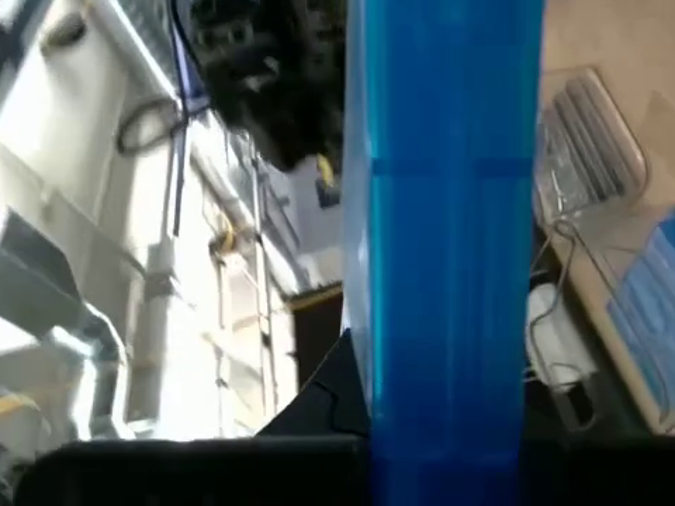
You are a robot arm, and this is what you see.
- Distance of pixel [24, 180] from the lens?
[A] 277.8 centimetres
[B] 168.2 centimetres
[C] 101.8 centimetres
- [A]
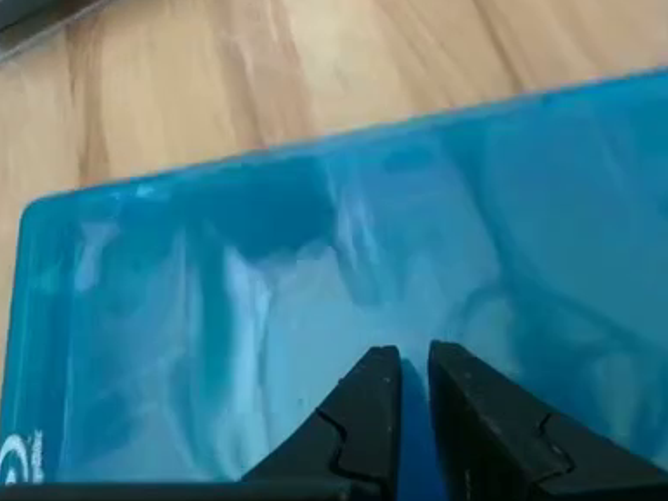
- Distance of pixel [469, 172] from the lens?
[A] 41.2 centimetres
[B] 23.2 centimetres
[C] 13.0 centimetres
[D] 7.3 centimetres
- [C]
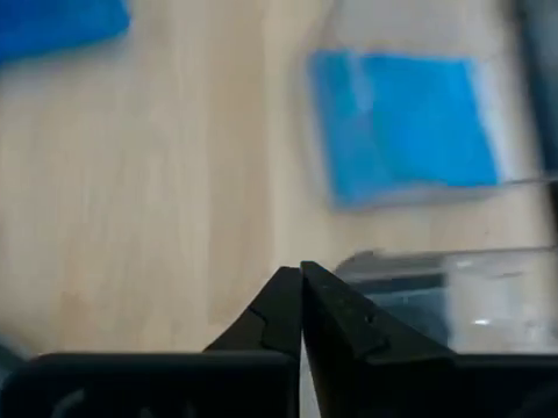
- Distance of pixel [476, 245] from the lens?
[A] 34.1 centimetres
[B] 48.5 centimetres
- [A]
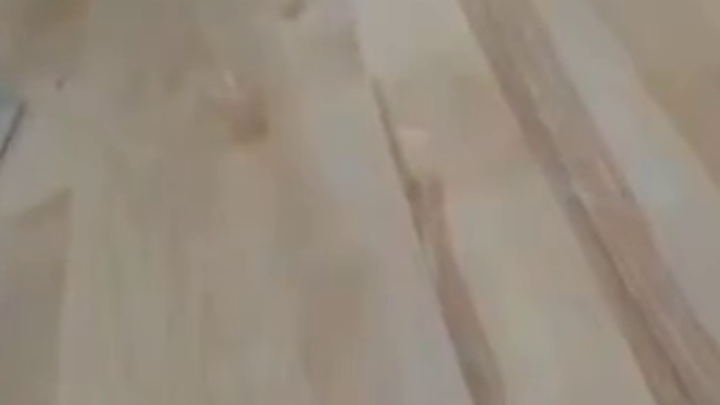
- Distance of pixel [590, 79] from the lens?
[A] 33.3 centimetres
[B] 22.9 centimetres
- [A]
